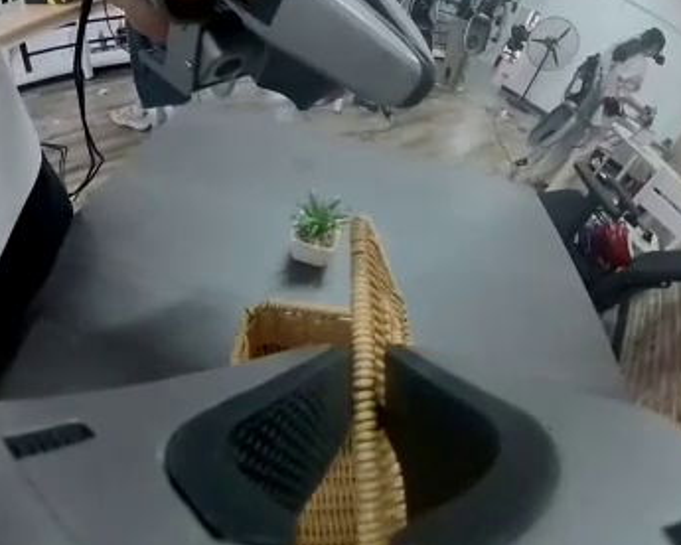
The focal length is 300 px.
Could you estimate how far the spot at pixel (227, 239) is from the camera? Measure in centimetres. Answer: 35.8cm
Need depth of the spot at pixel (460, 151) from the camera. Measure in centimetres. Answer: 222.0cm
Give me the range from the camera to the spot at pixel (279, 235). Measure in centimetres. Answer: 38.0cm
the spot at pixel (533, 348) or the spot at pixel (202, 318) nearer to camera Answer: The spot at pixel (202, 318)
From the camera, how far is the spot at pixel (192, 320)? Measure in centimetres. Answer: 29.5cm
Give me the depth of the spot at pixel (614, 8). Measure in centimetres. Answer: 193.1cm
I need the actual distance from the spot at pixel (614, 8) to the spot at pixel (279, 235), not the on-screen one. Measure in centimetres. Answer: 513.8cm
